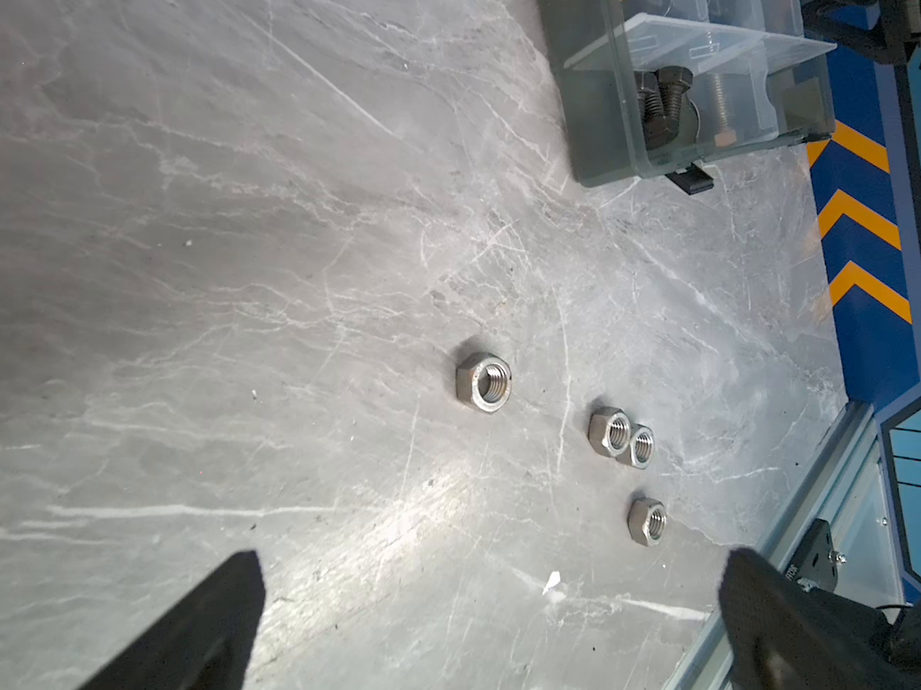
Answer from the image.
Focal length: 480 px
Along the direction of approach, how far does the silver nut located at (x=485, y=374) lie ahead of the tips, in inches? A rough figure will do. 5 in.
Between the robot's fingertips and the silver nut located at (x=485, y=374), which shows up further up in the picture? The silver nut located at (x=485, y=374).
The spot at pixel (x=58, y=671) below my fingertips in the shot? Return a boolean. True.
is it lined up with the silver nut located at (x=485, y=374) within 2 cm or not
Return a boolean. False
